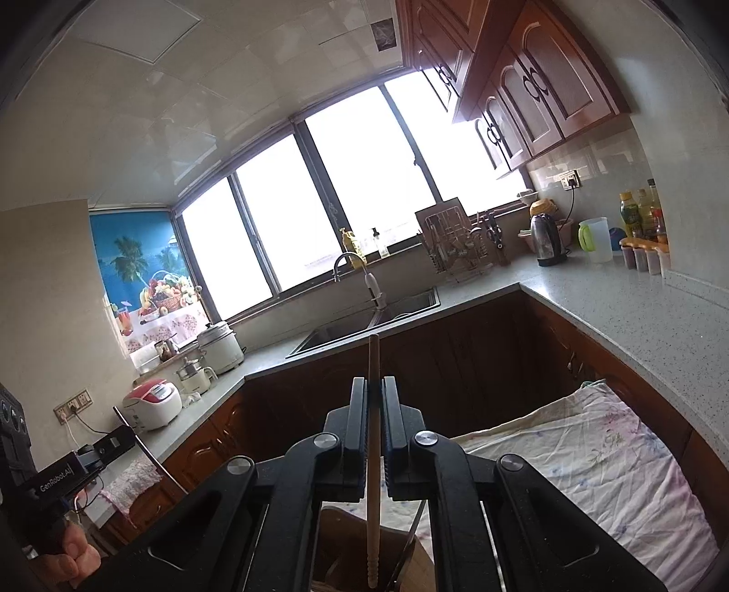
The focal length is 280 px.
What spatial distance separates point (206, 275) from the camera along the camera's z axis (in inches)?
83.90

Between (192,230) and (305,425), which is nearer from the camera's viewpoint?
(305,425)

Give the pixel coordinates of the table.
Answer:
[615, 460]

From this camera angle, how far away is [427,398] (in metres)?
1.252

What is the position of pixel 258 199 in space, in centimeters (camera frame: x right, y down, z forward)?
(-85.6, -86.7, 190.4)

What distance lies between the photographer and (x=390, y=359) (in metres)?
1.226

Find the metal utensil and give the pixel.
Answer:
(153, 458)

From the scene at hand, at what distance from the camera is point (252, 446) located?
4.095 feet

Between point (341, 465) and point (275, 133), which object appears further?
point (275, 133)

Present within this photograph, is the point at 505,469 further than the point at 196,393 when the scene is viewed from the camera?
No

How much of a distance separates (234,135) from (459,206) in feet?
5.354

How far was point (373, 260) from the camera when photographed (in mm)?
1736

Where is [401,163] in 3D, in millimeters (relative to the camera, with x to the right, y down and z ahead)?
(203, -988, 1673)

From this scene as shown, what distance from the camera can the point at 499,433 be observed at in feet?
1.401

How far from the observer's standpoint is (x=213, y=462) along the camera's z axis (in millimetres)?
977

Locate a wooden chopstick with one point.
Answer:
[374, 360]

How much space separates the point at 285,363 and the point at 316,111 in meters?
1.722

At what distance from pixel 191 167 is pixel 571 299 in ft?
7.991

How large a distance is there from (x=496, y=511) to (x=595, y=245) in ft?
3.667

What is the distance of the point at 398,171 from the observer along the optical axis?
1.689 m
